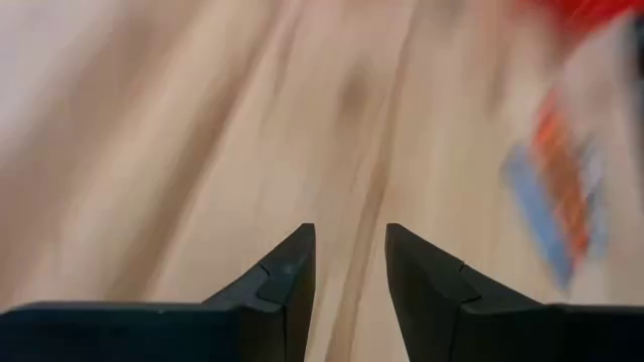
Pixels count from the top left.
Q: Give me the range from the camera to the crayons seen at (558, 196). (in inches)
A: 9.0 in
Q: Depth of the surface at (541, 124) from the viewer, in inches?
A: 10.0 in
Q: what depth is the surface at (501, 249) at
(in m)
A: 0.204 m
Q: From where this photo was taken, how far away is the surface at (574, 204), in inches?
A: 8.9 in
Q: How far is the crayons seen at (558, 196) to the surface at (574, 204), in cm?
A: 1.1 cm
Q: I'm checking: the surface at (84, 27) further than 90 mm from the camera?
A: Yep
